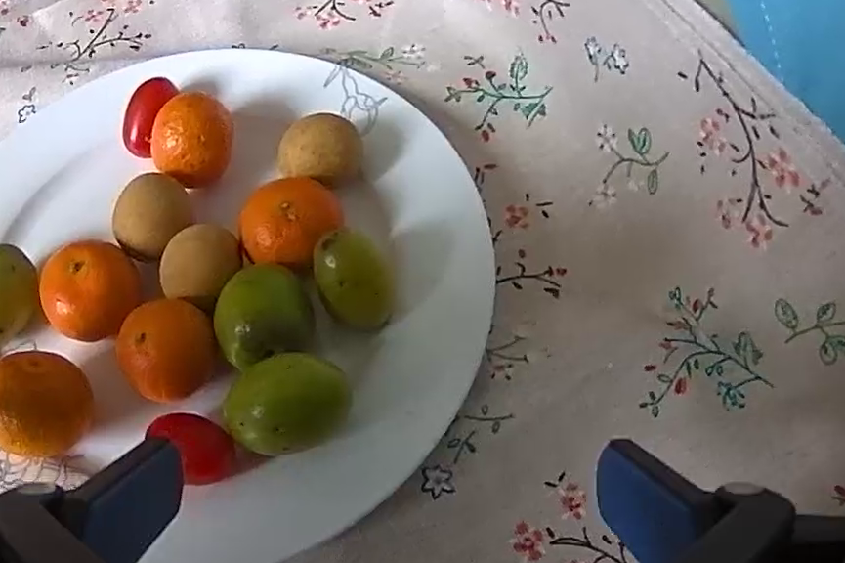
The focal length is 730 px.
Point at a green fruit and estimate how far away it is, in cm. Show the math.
Pixel: (287, 403)
Endpoints: (273, 357), (298, 450)
Size in pixels = sqrt((298 - 273)**2 + (450 - 357)**2) = 96 px
Physical size ~ 2.6 cm
Depth = focal length * physical size / size in pixels = 730 * 2.6 / 96 = 19.8 cm
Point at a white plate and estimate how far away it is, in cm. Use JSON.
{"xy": [48, 187], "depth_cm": 26.0}
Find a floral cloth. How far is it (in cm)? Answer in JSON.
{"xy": [710, 287], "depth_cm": 20.8}
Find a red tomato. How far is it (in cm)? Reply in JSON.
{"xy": [151, 94], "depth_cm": 25.8}
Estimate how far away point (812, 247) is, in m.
0.171
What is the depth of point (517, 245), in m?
0.250
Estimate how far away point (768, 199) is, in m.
0.181
